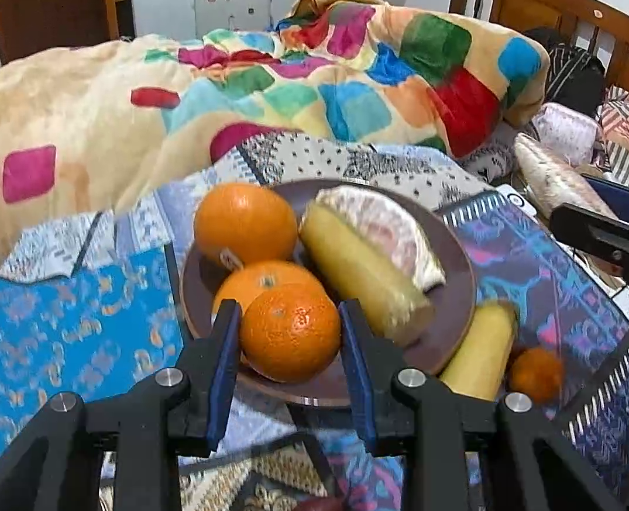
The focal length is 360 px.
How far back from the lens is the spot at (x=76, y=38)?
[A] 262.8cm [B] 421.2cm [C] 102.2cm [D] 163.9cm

[D]

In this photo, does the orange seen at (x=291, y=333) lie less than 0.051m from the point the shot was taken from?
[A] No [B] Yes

[A]

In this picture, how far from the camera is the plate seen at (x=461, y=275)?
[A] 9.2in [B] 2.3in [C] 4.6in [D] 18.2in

[A]

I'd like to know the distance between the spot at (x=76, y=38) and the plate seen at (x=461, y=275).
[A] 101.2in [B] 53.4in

[A]

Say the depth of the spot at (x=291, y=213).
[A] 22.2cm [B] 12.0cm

[A]

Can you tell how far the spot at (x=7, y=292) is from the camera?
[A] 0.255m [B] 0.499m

[A]

